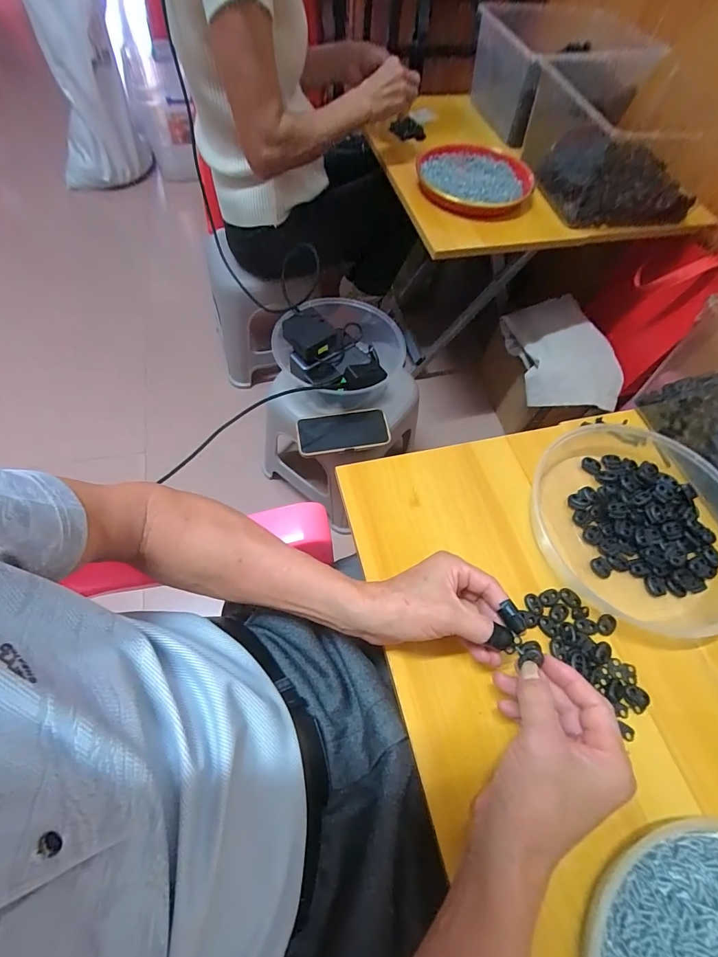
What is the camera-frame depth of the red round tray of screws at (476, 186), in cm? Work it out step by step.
Edge pixels: (416, 164), (532, 194)
True size parallel to the image plane ~ 23.1 cm
Size in pixels = sqrt((532 - 416)**2 + (194 - 164)**2) = 120 px
Focal length ~ 390 px
Distance = focal length * true size / size in pixels = 390 * 23.1 / 120 = 75.1 cm
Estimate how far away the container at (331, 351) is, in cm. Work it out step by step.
Edge pixels: (271, 345), (406, 345)
True size parallel to the image plane ~ 25.3 cm
Size in pixels = 406 - 271 = 135 px
Distance = focal length * true size / size in pixels = 390 * 25.3 / 135 = 73.1 cm
